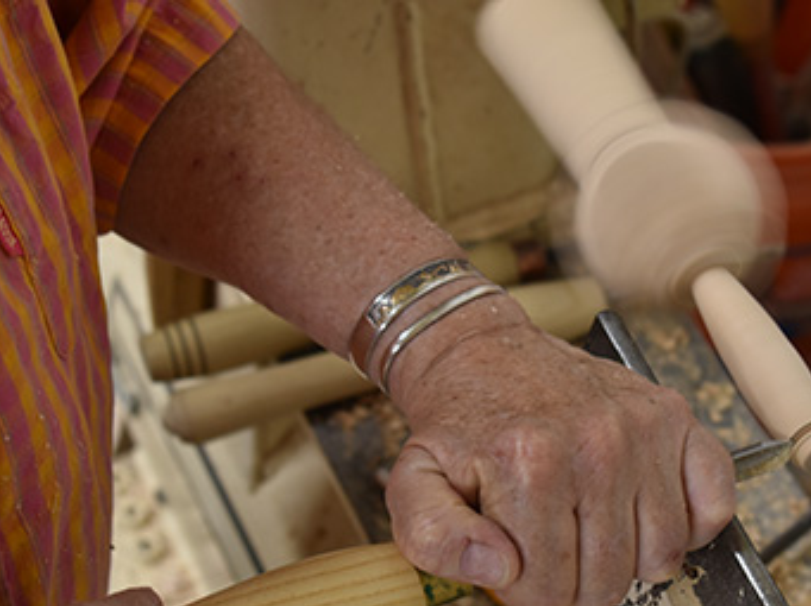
[request] Tell me how far into the scene the wood chisel near <346, 590> sits, measured from the camera. Use a full sentence.
[reply] The distance between the lens and the wood chisel near <346, 590> is 959 mm.
[request] What is the direct line distance between the wooden handle blank near <343, 379> and the dark metal machine part near <724, 573>? Use a full sentence.
[reply] The vector from the wooden handle blank near <343, 379> to the dark metal machine part near <724, 573> has a length of 449 mm.
[request] Which would the camera see as farther away: the dark metal machine part near <724, 573> or the wooden handle blank near <343, 379>? Use a full sentence.
[reply] When the dark metal machine part near <724, 573> and the wooden handle blank near <343, 379> are compared by camera distance, the farther is the wooden handle blank.
[request] For pixel <462, 564> and pixel <293, 160>, which is farther from the camera? Use a full sentence.
[reply] Comparing pixel <462, 564> with pixel <293, 160>, the object at greater depth is pixel <293, 160>.
[request] Taking 2000 mm as the threshold, is pixel <386, 77> beyond it from the camera?
[reply] no
[request] Work out how far the wood chisel near <346, 590> is from pixel <462, 564>. Use a full sentence.
[reply] Going straight from the wood chisel near <346, 590> to pixel <462, 564> covers 58 mm.
